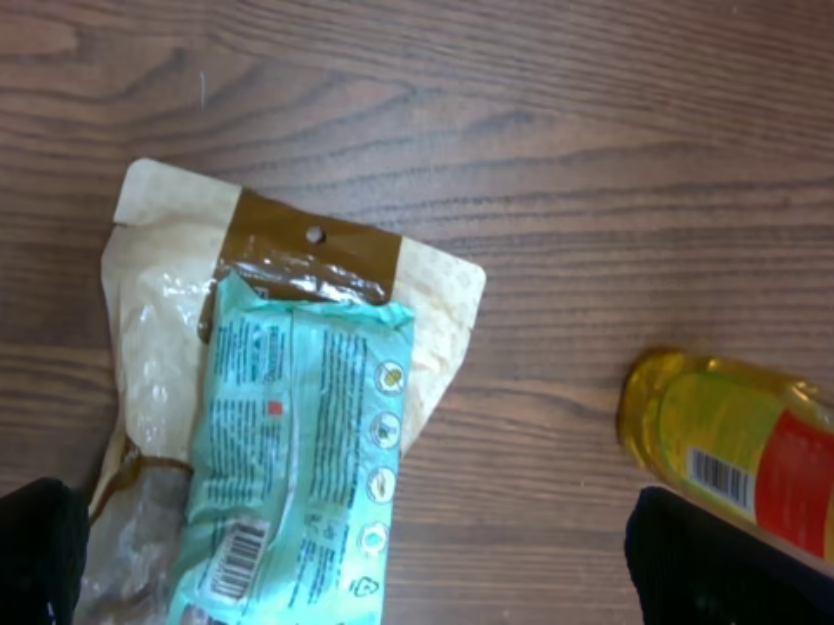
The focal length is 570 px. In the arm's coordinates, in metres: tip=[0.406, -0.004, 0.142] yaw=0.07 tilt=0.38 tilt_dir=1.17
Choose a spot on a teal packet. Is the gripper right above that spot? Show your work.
Teal packet: at (280, 565)
Where the gripper would land: (293, 372)
Error right in the image ≈ -0.006 m
Error up in the image ≈ -0.067 m
Image right, in the arm's axes = (cos(yaw), sin(yaw)) = (cos(0.07), sin(0.07)) = (0.998, 0.070)
Image up, in the arm's axes = (-sin(yaw), cos(yaw)) = (-0.070, 0.998)
Move = error right * image right + error up * image up = -0.006 * (0.998, 0.070) + (-0.067) * (-0.070, 0.998) = (-0.001, -0.067) m
Target = tip + move = (0.406, -0.004) + (-0.001, -0.067) = (0.405, -0.071) m
Length of the move = sqrt((-0.001)^2 + (-0.067)^2) = 0.067 m
Lined up (within 0.02 m)? 0.067 >= 0.02, so no
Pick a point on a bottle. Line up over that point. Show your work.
Bottle: at (758, 450)
Where the gripper would land: (293, 372)
Error right in the image ≈ 0.174 m
Error up in the image ≈ -0.031 m
Image right, in the arm's axes = (cos(yaw), sin(yaw)) = (cos(0.07), sin(0.07)) = (0.998, 0.070)
Image up, in the arm's axes = (-sin(yaw), cos(yaw)) = (-0.070, 0.998)
Move = error right * image right + error up * image up = 0.174 * (0.998, 0.070) + (-0.031) * (-0.070, 0.998) = (0.176, -0.019) m
Target = tip + move = (0.406, -0.004) + (0.176, -0.019) = (0.582, -0.023) m
Length of the move = sqrt(0.176^2 + (-0.019)^2) = 0.177 m
Lined up already (within 0.02 m)? 0.177 >= 0.02, so no
